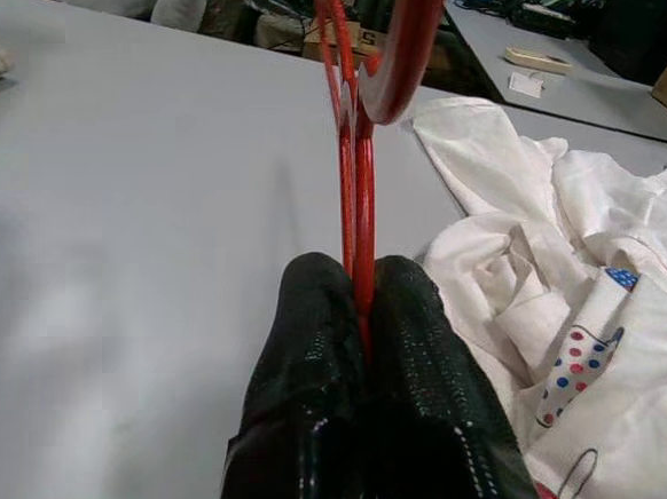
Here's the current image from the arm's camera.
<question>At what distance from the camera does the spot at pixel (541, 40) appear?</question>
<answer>1.019 m</answer>
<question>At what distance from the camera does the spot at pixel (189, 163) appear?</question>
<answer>0.382 m</answer>
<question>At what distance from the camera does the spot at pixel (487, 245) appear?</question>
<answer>0.332 m</answer>
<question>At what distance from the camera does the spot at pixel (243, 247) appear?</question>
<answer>0.318 m</answer>
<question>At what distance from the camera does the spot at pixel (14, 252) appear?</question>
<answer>0.270 m</answer>
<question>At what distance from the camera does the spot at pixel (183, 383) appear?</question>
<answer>0.234 m</answer>
